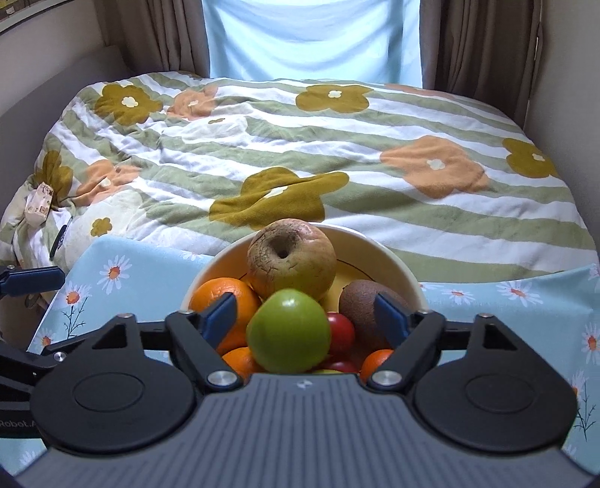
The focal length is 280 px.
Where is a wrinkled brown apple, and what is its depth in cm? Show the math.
Position in the image: (293, 259)
Opposite edges: (246, 258), (337, 261)
Span in the image = sqrt((337 - 246)**2 + (261 - 258)**2) = 91 px
Actual span ~ 7.0 cm
Distance from the camera = focal length * actual span / span in the image = 280 * 7.0 / 91 = 21.5 cm
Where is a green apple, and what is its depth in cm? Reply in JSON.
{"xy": [289, 330], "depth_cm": 13.0}
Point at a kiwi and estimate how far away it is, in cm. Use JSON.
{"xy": [360, 300], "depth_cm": 20.2}
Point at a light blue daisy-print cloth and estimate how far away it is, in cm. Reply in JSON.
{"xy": [124, 278], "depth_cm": 27.5}
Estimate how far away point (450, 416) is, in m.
0.04
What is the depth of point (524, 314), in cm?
20.7
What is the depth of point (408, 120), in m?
0.79
